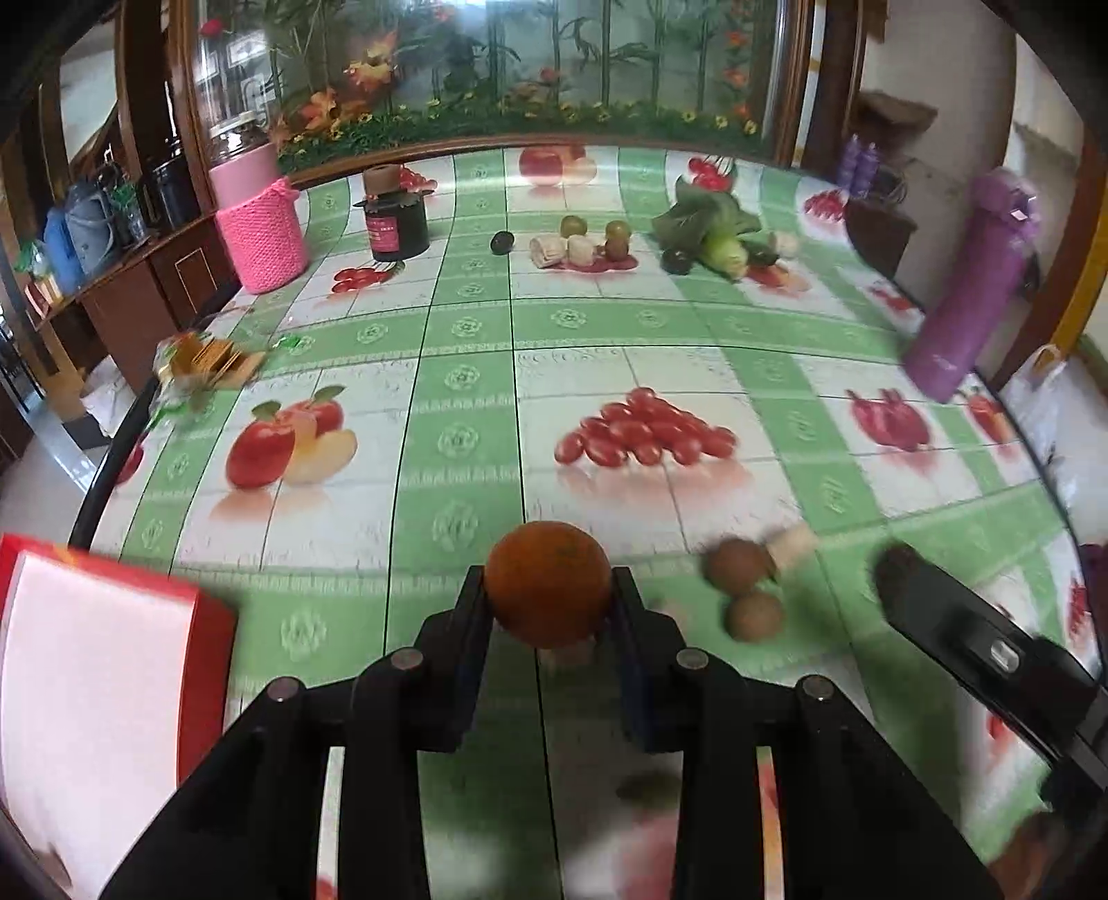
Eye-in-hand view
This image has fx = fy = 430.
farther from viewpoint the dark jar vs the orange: the dark jar
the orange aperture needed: 3.2 cm
